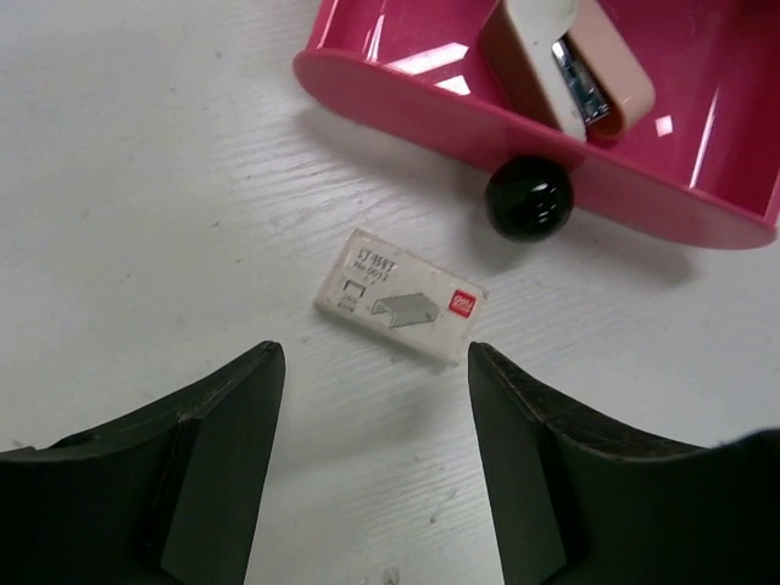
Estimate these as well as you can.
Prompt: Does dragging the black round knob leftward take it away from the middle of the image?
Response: no

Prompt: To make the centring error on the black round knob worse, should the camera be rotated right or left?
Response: left

